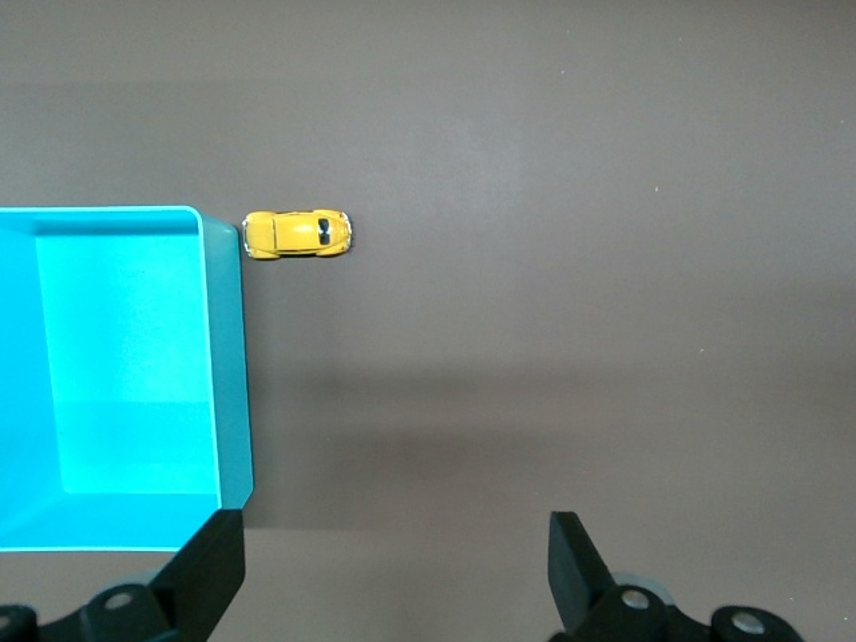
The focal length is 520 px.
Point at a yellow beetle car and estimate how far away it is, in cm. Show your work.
Position in the image: (318, 233)
Edge pixels: (243, 235), (350, 233)
Span in the image = sqrt((350 - 243)^2 + (235 - 233)^2) = 107 px
Physical span: about 10.8 cm
Depth = focal length * physical span / span in the image = 520 * 10.8 / 107 = 52.5 cm
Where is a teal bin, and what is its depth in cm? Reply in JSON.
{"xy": [126, 415], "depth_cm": 57.9}
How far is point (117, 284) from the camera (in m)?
0.559
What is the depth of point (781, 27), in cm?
50.3
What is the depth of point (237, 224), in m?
0.546
